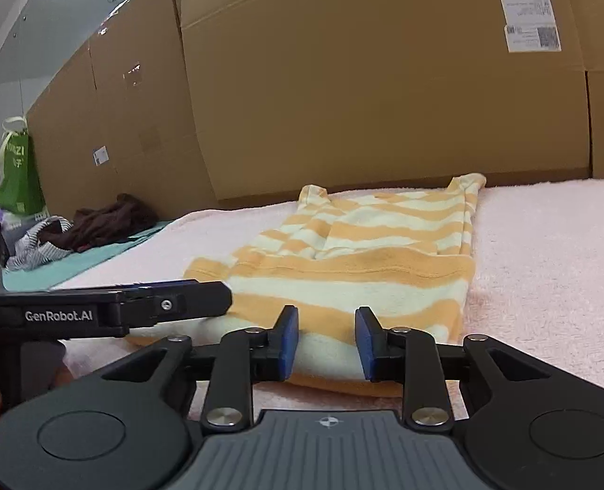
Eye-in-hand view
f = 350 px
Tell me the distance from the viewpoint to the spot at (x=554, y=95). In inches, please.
14.0
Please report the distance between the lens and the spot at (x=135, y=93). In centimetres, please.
67.7
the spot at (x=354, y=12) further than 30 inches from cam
No
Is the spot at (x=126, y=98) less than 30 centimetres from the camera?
No
